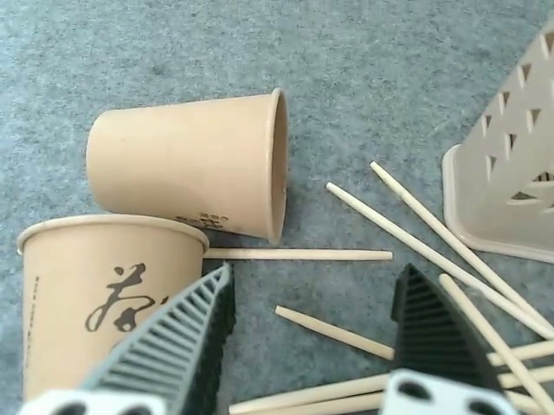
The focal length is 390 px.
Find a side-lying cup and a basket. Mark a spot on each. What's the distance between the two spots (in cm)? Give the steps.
Side-lying cup: at (186, 165), depth ≈ 15.4 cm
Basket: at (511, 173), depth ≈ 15.6 cm
Difference in the image plane ≈ 12.9 cm
Depth difference = 15.6 - 15.4 = 0.2 cm
Distance = √(difference in the image plane² + depth difference²) = √(12.9² + 0.2²) = 12.9 cm
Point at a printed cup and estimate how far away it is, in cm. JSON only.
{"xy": [96, 295], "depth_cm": 12.2}
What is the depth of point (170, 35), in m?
0.265
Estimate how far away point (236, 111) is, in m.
0.153
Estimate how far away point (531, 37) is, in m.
0.262
